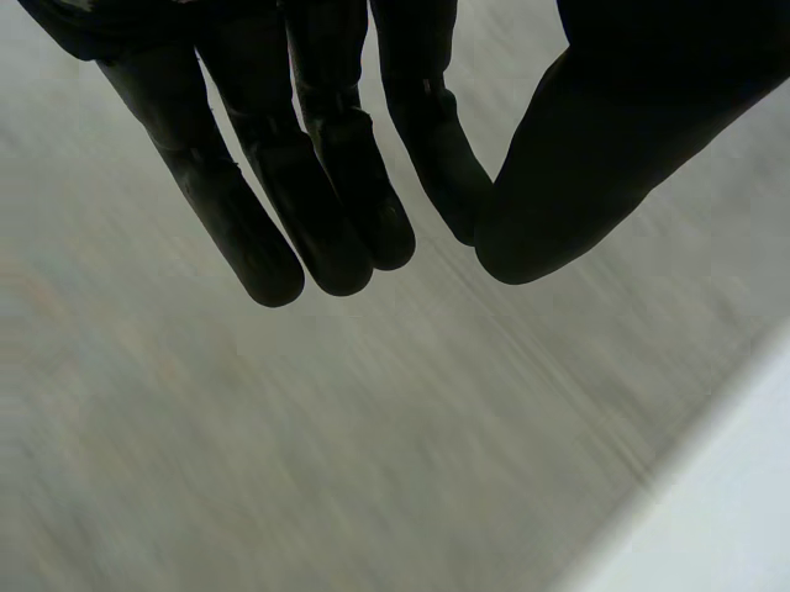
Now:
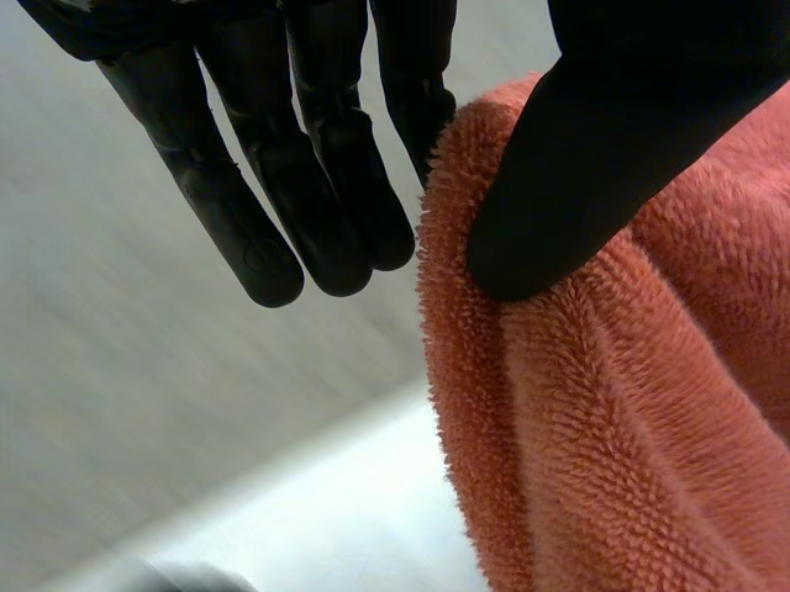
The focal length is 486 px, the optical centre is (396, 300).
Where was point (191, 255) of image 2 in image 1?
[399, 388]
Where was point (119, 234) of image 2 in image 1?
[334, 391]
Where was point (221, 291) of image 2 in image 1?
[436, 413]
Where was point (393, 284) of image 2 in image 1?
[590, 348]
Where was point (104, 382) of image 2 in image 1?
[363, 535]
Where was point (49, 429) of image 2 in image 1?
out of view
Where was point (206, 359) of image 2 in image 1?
[444, 483]
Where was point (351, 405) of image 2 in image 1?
[596, 486]
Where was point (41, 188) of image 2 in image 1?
[263, 373]
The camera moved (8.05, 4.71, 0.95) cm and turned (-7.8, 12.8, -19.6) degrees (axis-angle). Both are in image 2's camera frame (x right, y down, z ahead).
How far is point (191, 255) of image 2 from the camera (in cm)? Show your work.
Match in image 1: (399, 388)
Lens distortion: small
With the camera's turn undone = (399, 388) rotated by (7.8, -12.8, 19.6) degrees = (272, 301)
Disparity in x = 272 − 191 = 81 px
Pixels from centre = 272 − 396 = -124 px
Depth = (focal length × move right − pixels from centre × move ahead) / disparity = (486 × 8.05 − (-124) × 0.95) / 81 = (3912.3 − (-117.8)) / 81 = 4030.1 / 81 = 49.8 cm
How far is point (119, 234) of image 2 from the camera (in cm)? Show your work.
Match in image 1: (334, 391)
Lens distortion: small
With the camera's turn undone = (334, 391) rotated by (7.8, -12.8, 19.6) degrees = (205, 282)
Disparity in x = 205 − 119 = 86 px
Pixels from centre = 205 − 396 = -191 px
Depth = (focal length × move right − pixels from centre × move ahead) / disparity = (486 × 8.05 − (-191) × 0.95) / 86 = (3912.3 − (-181.45)) / 86 = 4093.75 / 86 = 47.6 cm
